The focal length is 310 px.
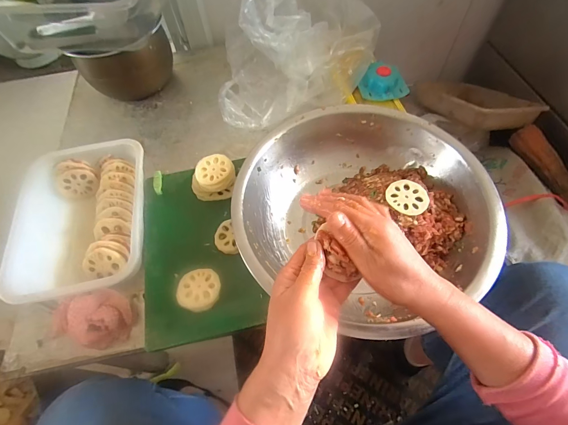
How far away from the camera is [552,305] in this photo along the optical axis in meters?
0.395

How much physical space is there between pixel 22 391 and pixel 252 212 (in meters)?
0.564

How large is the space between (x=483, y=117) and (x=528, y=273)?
0.535 metres

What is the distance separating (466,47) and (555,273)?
88.9 cm

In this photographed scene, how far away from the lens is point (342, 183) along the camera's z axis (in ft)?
1.857

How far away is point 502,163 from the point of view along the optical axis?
0.847 m

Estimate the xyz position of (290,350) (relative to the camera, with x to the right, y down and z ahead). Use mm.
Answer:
(5, 119, 264)

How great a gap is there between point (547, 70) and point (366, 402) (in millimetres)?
1030

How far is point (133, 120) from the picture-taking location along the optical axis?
70.8cm

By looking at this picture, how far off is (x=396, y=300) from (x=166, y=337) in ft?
1.113

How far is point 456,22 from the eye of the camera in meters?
0.930

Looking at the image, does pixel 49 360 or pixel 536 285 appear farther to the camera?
pixel 49 360

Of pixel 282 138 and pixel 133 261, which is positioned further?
pixel 282 138

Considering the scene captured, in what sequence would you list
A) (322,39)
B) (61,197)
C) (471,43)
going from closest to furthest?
(61,197)
(322,39)
(471,43)

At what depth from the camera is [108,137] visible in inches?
26.83

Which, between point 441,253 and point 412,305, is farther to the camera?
point 441,253

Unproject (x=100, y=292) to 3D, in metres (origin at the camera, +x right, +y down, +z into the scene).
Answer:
(-0.277, 0.121, 0.464)

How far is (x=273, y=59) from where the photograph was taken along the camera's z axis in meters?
0.617

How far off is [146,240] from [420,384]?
72.4 cm

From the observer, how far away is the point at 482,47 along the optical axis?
1.005 meters

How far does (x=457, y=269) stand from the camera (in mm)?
439

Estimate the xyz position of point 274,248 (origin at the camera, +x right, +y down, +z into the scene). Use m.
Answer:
(-0.016, 0.058, 0.498)

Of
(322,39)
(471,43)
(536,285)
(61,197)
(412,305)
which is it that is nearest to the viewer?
(412,305)
